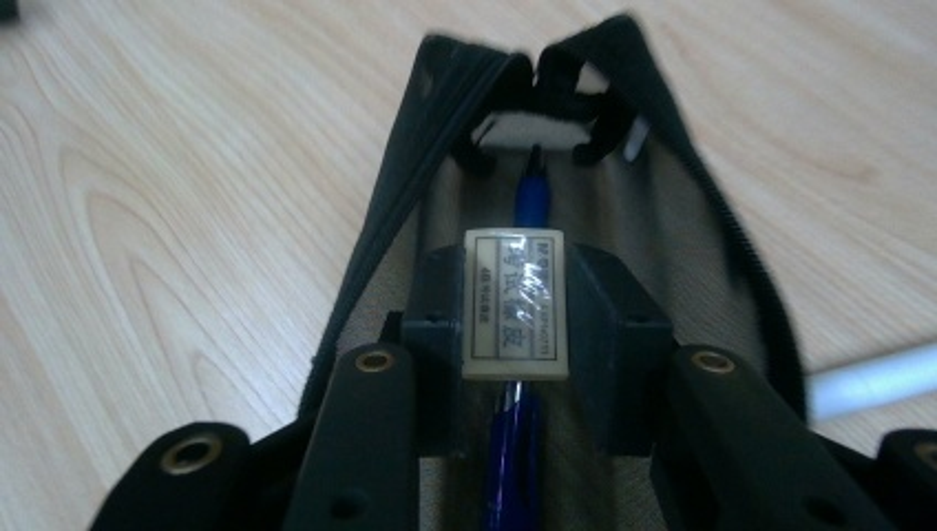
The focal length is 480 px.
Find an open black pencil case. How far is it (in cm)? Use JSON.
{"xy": [420, 167], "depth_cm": 11.3}
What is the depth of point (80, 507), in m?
0.159
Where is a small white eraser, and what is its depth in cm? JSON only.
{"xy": [516, 290], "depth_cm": 10.4}
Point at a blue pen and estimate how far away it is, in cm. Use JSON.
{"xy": [531, 191], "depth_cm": 17.2}
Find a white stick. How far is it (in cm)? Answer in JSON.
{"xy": [874, 379], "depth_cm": 14.1}
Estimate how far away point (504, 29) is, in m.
0.207
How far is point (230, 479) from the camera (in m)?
0.054
